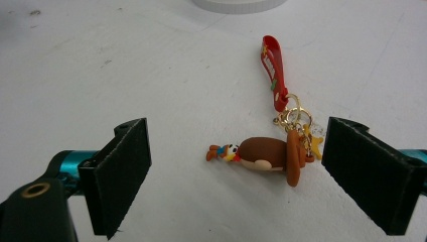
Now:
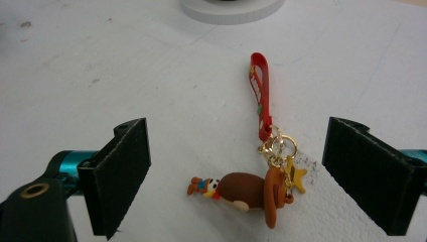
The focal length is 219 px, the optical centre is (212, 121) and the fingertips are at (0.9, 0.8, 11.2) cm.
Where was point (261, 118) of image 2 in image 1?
[277, 91]
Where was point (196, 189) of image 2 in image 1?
[216, 154]
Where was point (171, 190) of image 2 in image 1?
[189, 158]
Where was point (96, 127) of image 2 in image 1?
[109, 103]
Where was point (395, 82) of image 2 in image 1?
[401, 63]
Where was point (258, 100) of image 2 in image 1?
[271, 77]
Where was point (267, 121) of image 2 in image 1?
[283, 92]
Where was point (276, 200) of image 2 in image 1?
[299, 158]
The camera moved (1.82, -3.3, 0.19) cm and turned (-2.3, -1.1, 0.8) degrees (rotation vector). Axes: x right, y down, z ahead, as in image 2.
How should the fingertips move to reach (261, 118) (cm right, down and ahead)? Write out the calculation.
Same point in image 1: (277, 91)
Lens distortion: small
With the camera's turn undone = (277, 91) rotated by (2.3, 1.1, -0.8) degrees = (282, 81)
Disparity in y = 81 - 118 = -37 px
Pixels from centre = 81 - 121 = -40 px
Depth = (focal length * move down - pixels from centre * move ahead) / disparity = (219 * (-3.3) - (-40) * 0.19) / (-37) = (-722.7 - (-7.6)) / (-37) = -715.1 / (-37) = 19.3 cm
Right of the camera = (x - centre x) * depth / focal length = (261 - 212) * 19.3 / 219 = 4.3 cm
Down from the camera = (y - centre y) * depth / focal length = (118 - 121) * 19.3 / 219 = -0.3 cm
Offset = (right, down, depth) - fingertips = (4.3, -0.3, 19.3) - (0.9, 0.8, 11.2) = (3.4, -1.1, 8.1) cm
Would the fingertips close on that exact spot? no
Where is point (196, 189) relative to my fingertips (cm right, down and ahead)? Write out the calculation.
Same point in image 1: (216, 154)
Lens distortion: small
With the camera's turn undone = (216, 154) rotated by (2.3, 1.1, -0.8) degrees = (221, 145)
Disparity in y = 145 - 189 = -44 px
Pixels from centre = 145 - 121 = 24 px
Depth = (focal length * move down - pixels from centre * move ahead) / disparity = (219 * (-3.3) - 24 * 0.19) / (-44) = (-722.7 - 4.56) / (-44) = -727.26 / (-44) = 16.5 cm
Right of the camera = (x - centre x) * depth / focal length = (196 - 212) * 16.5 / 219 = -1.2 cm
Down from the camera = (y - centre y) * depth / focal length = (189 - 121) * 16.5 / 219 = 5.1 cm
Offset = (right, down, depth) - fingertips = (-1.2, 5.1, 16.5) - (0.9, 0.8, 11.2) = (-2.1, 4.3, 5.3) cm
Would the fingertips close on that exact spot? no
